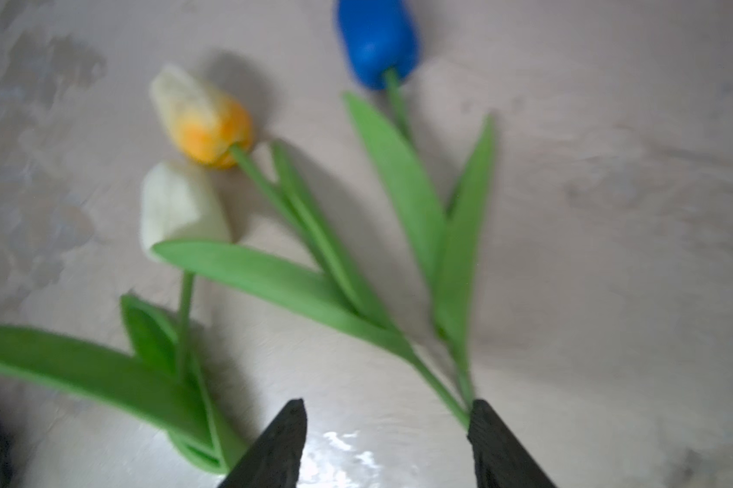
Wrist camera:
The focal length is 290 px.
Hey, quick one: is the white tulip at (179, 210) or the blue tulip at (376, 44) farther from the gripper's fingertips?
blue tulip
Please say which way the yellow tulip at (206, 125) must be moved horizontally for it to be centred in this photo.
right
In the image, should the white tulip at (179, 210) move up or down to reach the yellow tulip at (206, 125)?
up
